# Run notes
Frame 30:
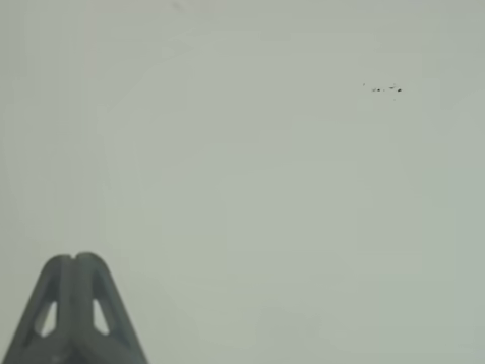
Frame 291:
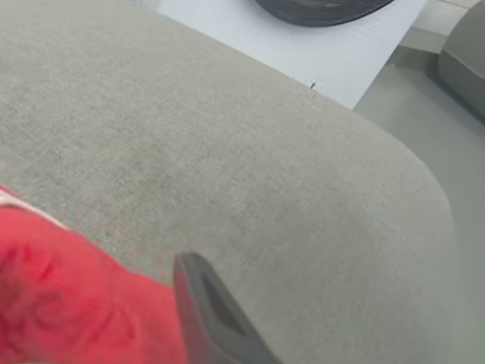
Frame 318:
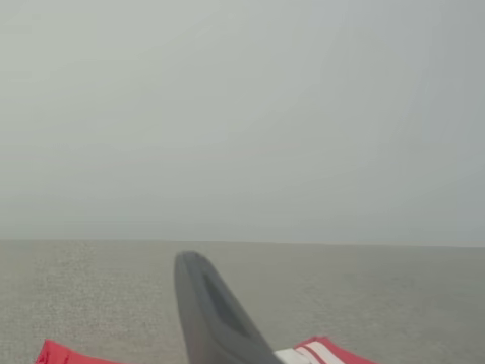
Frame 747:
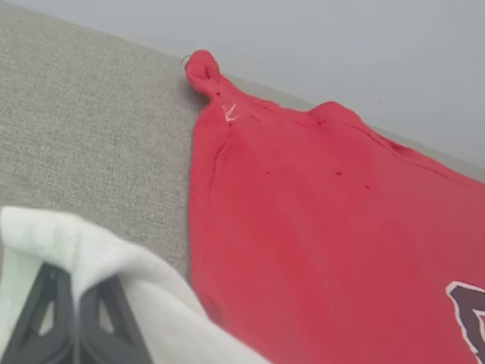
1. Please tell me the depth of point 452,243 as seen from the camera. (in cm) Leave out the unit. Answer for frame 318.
84.9
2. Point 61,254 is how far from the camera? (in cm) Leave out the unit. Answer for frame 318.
41.5
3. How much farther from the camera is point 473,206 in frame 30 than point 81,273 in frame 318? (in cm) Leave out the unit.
32.1
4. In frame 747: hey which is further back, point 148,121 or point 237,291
point 148,121
